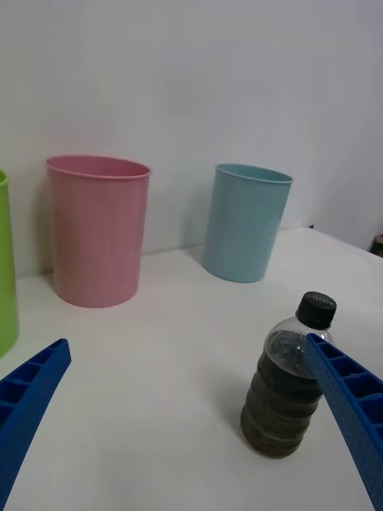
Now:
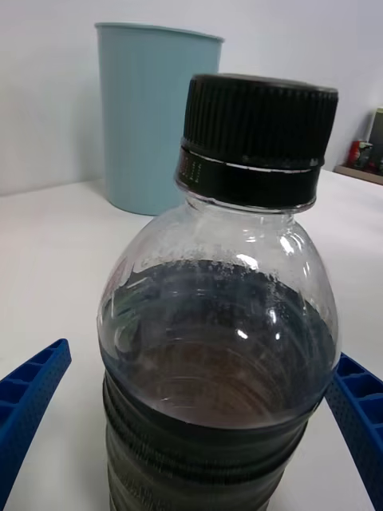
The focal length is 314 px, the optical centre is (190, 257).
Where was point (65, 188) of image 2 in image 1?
[173, 253]
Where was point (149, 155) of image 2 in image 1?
[238, 245]
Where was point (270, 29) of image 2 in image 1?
[324, 145]
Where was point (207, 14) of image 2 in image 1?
[280, 142]
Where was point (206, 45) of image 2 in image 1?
[283, 187]
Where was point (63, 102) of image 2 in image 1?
[182, 201]
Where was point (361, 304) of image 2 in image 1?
[367, 359]
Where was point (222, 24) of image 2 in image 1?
[289, 146]
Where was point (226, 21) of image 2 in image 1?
[292, 144]
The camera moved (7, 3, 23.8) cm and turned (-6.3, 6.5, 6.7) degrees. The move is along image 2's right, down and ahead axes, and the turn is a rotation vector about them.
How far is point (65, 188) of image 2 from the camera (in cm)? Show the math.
In image 1: (173, 253)
Lens distortion: small
Without the rotation = (173, 253) rotated by (6.3, -6.5, -6.7) degrees = (134, 222)
Parallax in x = 134 - 65 = 69 px
Pixels from centre = 134 - 190 = -56 px
Depth = (focal length × move right - pixels from centre × move ahead) / parallax = (314 × 7 - (-56) × 23.8) / 69 = (2198 - (-1332.8)) / 69 = 3530.8 / 69 = 51.2 cm
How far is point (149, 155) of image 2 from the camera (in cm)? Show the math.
In image 1: (238, 245)
Lens distortion: small
Without the rotation = (238, 245) rotated by (6.3, -6.5, -6.7) degrees = (199, 207)
Parallax in y = 207 - 155 = 52 px
Pixels from centre = 207 - 257 = -50 px
Depth = (focal length × move down - pixels from centre × move ahead) / parallax = (314 × 3 - (-50) × 23.8) / 52 = (942 - (-1190)) / 52 = 2132 / 52 = 41.0 cm
